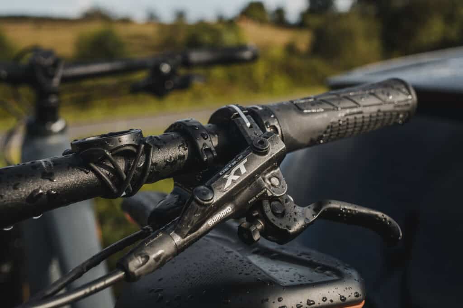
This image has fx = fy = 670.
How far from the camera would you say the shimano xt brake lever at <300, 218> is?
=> 0.384 metres.
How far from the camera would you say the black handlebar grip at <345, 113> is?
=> 0.440 metres.
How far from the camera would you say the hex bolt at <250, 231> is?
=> 0.371 metres.
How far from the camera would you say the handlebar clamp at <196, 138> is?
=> 0.385 metres.
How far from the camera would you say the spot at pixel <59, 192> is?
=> 0.344 metres.
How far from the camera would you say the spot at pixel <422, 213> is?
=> 0.503 metres.
